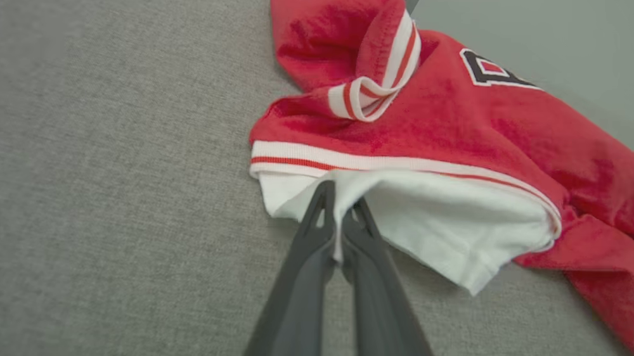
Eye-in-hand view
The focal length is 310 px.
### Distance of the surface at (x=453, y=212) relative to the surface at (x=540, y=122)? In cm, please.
Roughly 10.9 cm

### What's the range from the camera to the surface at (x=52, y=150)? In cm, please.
Roughly 12.5 cm

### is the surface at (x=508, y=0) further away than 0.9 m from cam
Nope

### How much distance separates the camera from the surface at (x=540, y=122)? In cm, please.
Roughly 18.1 cm

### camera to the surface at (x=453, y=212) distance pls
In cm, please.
Roughly 12.6 cm

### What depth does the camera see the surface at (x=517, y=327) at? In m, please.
Roughly 0.150 m

